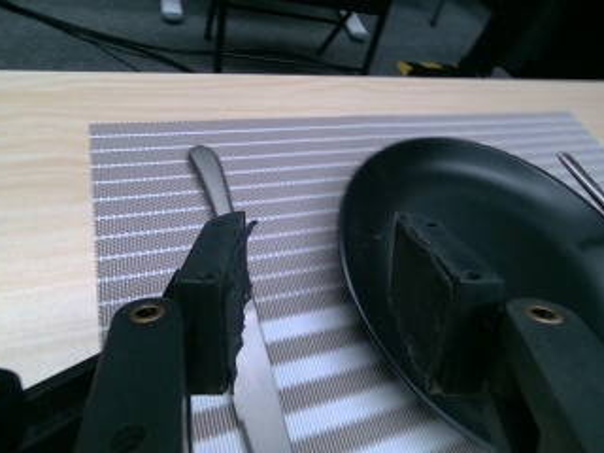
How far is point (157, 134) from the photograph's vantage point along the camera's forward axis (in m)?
0.263

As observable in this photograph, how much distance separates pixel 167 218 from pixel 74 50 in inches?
51.40

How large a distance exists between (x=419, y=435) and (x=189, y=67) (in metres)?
1.347

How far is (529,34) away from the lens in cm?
135.3

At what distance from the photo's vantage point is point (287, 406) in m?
0.186

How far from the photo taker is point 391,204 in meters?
0.263

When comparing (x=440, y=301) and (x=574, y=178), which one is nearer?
(x=440, y=301)

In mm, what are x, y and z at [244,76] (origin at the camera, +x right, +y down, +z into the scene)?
(-46, -119, 323)

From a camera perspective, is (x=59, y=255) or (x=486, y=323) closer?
(x=486, y=323)

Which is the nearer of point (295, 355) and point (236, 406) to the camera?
point (236, 406)

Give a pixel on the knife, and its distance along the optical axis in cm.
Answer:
[218,189], 24.3 cm

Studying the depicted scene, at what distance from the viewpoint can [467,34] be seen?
6.356ft

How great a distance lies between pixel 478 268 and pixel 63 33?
5.119 ft

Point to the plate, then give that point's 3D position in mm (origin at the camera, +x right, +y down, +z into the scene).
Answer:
(531,227), at (157, 1, 286)

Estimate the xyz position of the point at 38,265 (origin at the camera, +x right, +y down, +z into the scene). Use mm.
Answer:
(-128, 19, 194)

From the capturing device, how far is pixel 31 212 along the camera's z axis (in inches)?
8.21

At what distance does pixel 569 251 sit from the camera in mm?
279

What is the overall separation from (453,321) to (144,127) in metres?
0.243

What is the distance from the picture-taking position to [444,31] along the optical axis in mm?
1906
